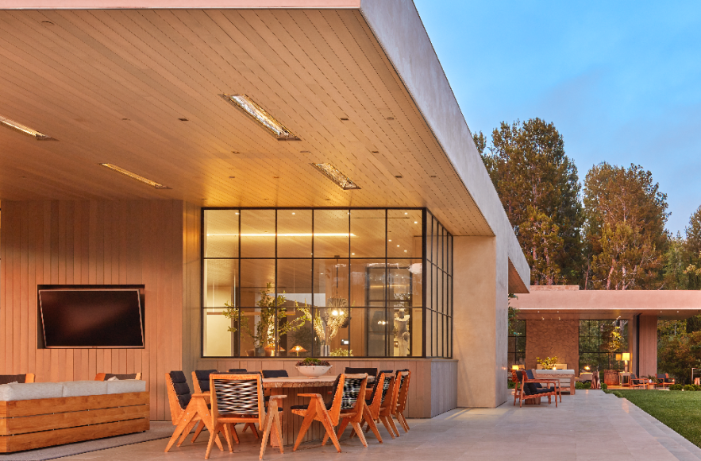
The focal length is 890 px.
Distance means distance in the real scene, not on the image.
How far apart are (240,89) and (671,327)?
40734 mm

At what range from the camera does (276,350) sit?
44.9ft

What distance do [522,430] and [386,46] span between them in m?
6.92

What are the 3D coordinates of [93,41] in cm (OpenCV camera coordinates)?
(-179, -131, 630)

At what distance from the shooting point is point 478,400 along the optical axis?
53.7 feet

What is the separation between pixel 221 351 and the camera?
45.2 feet

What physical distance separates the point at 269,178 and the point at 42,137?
10.2 feet

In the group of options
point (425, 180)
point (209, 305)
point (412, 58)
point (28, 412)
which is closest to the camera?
point (412, 58)

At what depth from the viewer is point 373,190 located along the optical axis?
1224cm

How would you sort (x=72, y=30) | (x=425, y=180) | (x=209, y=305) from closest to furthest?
(x=72, y=30) < (x=425, y=180) < (x=209, y=305)

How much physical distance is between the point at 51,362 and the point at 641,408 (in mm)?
11542

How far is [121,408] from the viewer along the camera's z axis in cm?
1078

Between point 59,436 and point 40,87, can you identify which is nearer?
point 40,87

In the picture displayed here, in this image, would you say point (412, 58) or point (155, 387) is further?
point (155, 387)

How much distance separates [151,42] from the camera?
6284 millimetres

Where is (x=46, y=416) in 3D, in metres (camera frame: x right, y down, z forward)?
(-3.13, 1.92, 9.31)

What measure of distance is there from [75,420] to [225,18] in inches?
225

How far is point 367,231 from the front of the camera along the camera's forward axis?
14.0 meters

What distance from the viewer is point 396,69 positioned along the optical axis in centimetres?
657

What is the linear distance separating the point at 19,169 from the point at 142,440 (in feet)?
11.8

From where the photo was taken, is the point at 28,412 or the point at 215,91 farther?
the point at 28,412

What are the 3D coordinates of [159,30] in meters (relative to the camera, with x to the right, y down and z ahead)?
(-1.28, -1.34, 6.07)

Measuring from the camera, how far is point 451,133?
9.82 meters
